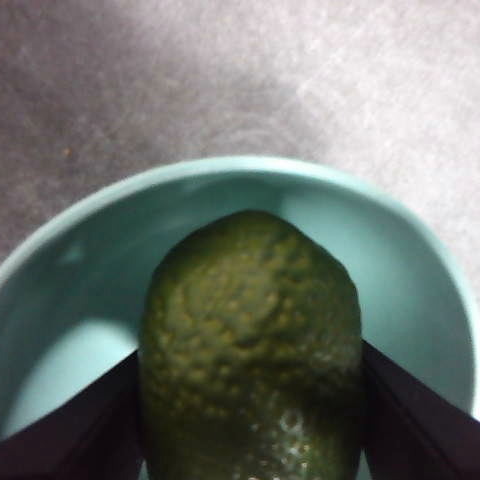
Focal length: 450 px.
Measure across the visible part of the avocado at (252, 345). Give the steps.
Actual size ≈ 4.6 cm
Edges: (140, 345), (361, 345)
Size in the image = 361 - 140 = 221 px
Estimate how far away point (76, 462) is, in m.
0.075
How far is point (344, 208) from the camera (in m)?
0.152
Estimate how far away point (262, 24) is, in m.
0.139
